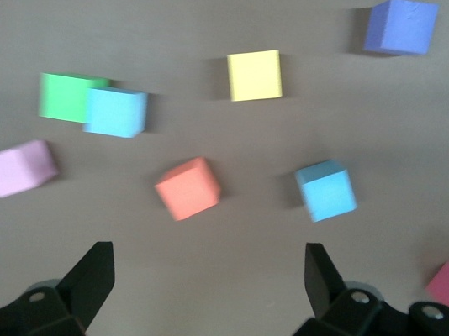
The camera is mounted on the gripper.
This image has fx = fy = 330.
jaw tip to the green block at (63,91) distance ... 36.3 centimetres
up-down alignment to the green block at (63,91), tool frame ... Up 10.0 centimetres
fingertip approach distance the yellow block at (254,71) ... 26.9 centimetres
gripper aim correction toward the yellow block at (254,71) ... Right 4.2 centimetres, up 12.5 centimetres
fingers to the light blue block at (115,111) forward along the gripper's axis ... 27.8 centimetres
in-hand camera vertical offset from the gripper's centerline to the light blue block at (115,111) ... Up 7.4 centimetres
